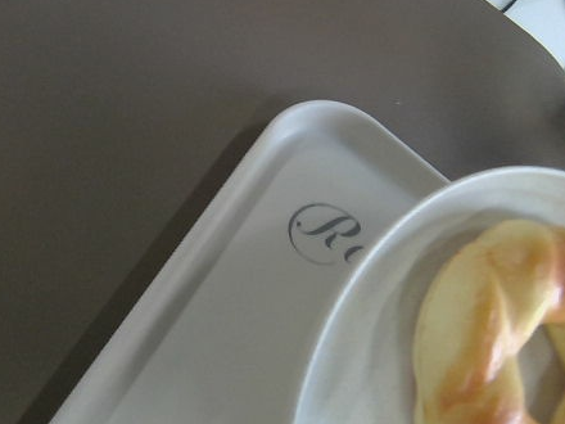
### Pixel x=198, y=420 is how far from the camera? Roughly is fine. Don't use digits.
one hundred eighty-nine millimetres

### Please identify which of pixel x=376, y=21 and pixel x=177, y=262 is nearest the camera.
pixel x=177, y=262

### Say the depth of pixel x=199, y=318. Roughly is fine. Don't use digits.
one hundred ninety-nine millimetres

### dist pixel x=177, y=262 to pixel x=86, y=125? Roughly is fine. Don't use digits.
fifty-seven millimetres

